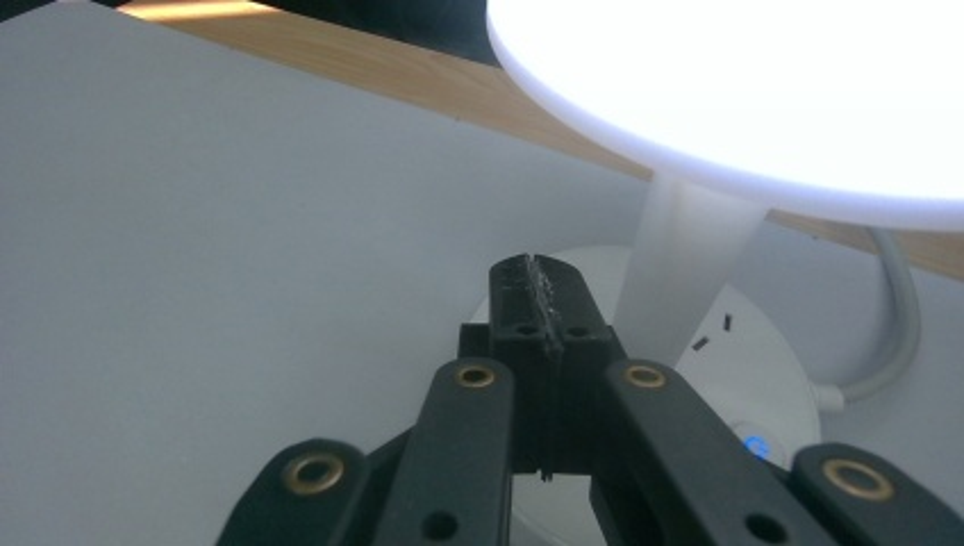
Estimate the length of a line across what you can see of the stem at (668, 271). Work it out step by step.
True size ≈ 2.0 cm
Edge pixels: (630, 259), (719, 289)
Size in the image = √((719 - 630)² + (289 - 259)²) = 94 px
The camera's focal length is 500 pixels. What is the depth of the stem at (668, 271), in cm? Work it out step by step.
Distance from the camera = focal length × true size / size in the image = 500 × 2.0 / 94 = 10.6 cm
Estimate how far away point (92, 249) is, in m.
0.241
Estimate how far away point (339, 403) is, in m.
0.189
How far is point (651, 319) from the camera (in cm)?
12.3
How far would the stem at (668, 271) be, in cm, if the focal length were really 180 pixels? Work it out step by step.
Distance from the camera = focal length × true size / size in the image = 180 × 2.0 / 94 = 3.8 cm
